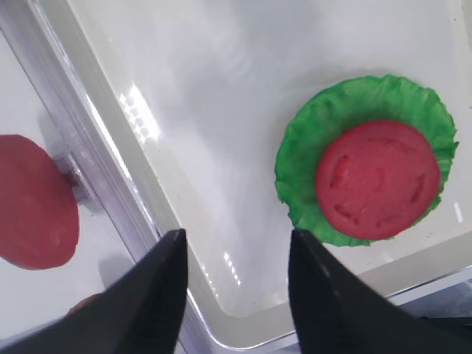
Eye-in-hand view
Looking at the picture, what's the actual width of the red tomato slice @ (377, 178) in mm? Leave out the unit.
77
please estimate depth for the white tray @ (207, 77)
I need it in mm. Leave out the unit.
237
